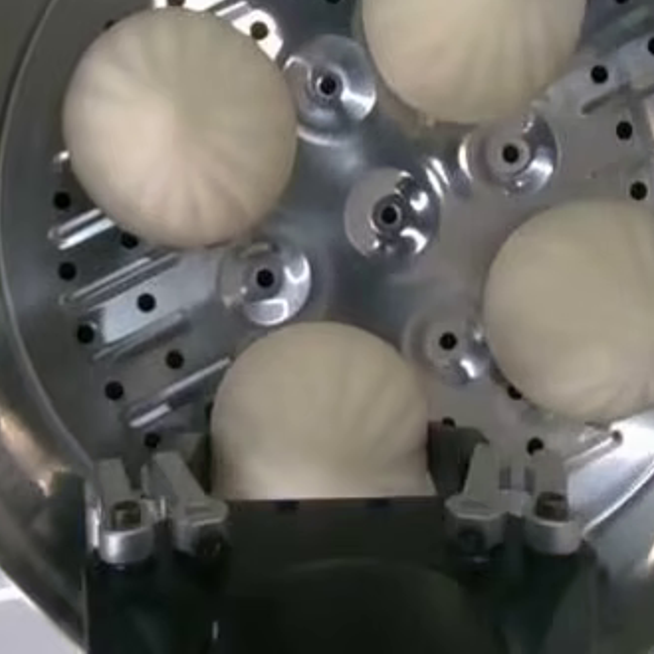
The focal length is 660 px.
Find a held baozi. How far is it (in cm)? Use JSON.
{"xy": [320, 411], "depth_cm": 23.2}
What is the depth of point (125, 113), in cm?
18.8
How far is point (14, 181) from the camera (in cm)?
22.6
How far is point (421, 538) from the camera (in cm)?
14.5
